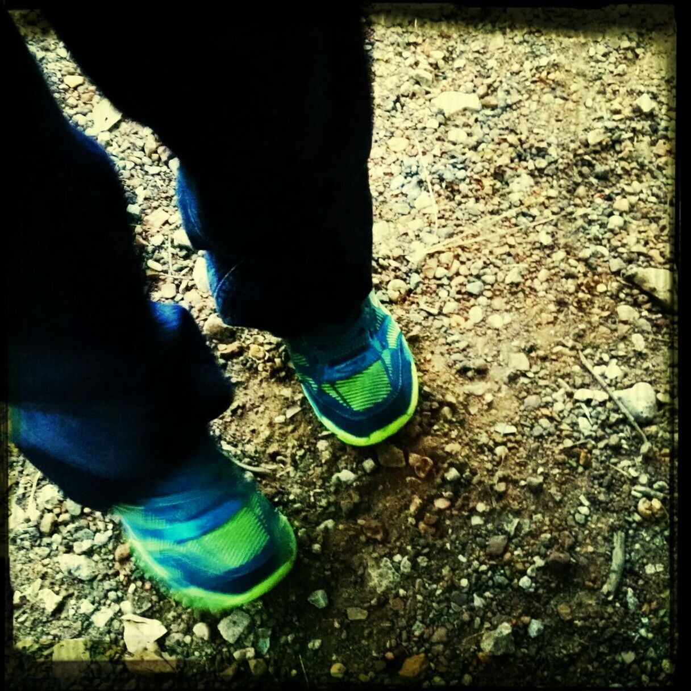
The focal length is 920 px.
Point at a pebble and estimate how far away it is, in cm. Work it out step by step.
Location: (653, 283)
Edges: (627, 268), (673, 296)
Apparent span = √((673 - 627)² + (296 - 268)²) = 54 px
Actual span ≈ 4.3 cm
Distance from the camera = focal length × actual span / apparent span = 920 × 4.3 / 54 = 73.3 cm
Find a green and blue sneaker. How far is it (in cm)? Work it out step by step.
Location: (209, 535)
Edges: (118, 504), (290, 569)
Apparent span = √((290 - 118)² + (569 - 504)²) = 184 px
Actual span ≈ 13.2 cm
Distance from the camera = focal length × actual span / apparent span = 920 × 13.2 / 184 = 66.0 cm
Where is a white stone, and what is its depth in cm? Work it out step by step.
Location: (456, 102)
Edges: (431, 102), (479, 102)
Apparent span = 479 - 431 = 48 px
Actual span ≈ 4.1 cm
Distance from the camera = focal length × actual span / apparent span = 920 × 4.1 / 48 = 78.6 cm
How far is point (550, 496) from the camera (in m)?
0.706
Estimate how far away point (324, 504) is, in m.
0.711
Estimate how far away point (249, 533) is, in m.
0.662
